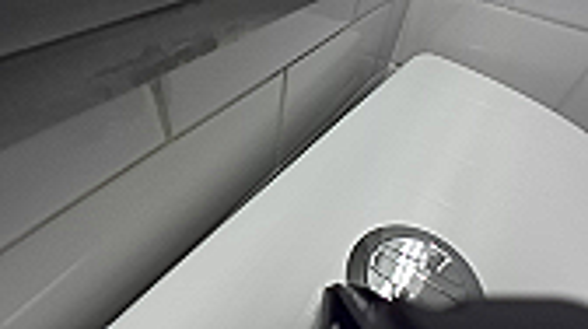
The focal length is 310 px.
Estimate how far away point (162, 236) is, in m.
0.154
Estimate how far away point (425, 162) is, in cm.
20.7
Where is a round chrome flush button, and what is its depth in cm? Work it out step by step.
Pixel: (404, 264)
Edge pixels: (353, 254), (473, 278)
Span in the image = √((473 − 353)² + (278 − 254)²) = 122 px
Physical span ≈ 5.7 cm
Depth = focal length × physical span / span in the image = 310 × 5.7 / 122 = 14.5 cm
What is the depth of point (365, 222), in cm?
17.2
